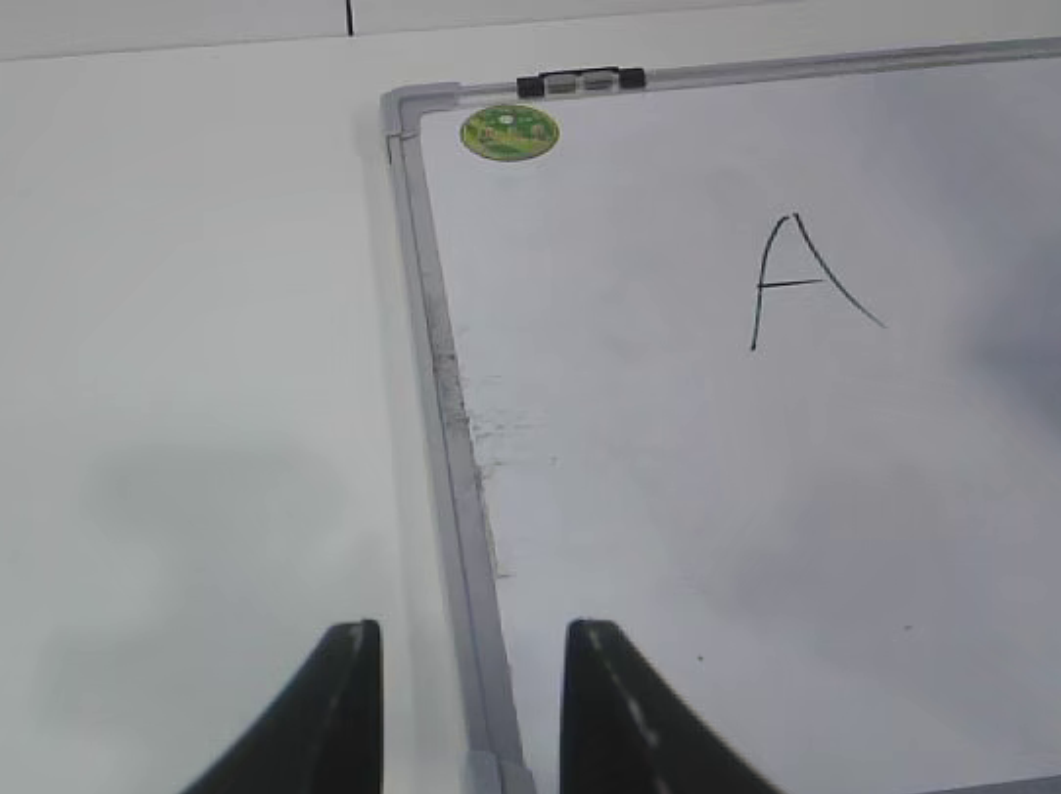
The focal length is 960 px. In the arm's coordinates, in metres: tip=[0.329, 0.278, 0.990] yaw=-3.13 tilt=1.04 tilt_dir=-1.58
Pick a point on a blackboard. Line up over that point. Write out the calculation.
Blackboard: at (484, 777)
Where the gripper would land: below the picture
Gap right in the picture ≈ 0.013 m
Gap up in the picture ≈ 0.059 m
Picture right, in the arm's axes = (cos(yaw), sin(yaw)) = (cos(-3.13), sin(-3.13)) = (-1.000, -0.012)
Picture up, in the arm's axes = (-sin(yaw), cos(yaw)) = (0.012, -1.000)
Move = gap right × picture right + gap up × picture up = 0.013 × (-1.000, -0.012) + 0.059 × (0.012, -1.000) = (-0.012, -0.059) m
New position = tip + move = (0.329, 0.278) + (-0.012, -0.059) = (0.317, 0.219) m
Distance to move = √((-0.012)² + (-0.059)²) = 0.060 m
Lined up before the move (within 0.02 m)? 0.060 ≥ 0.02, so no
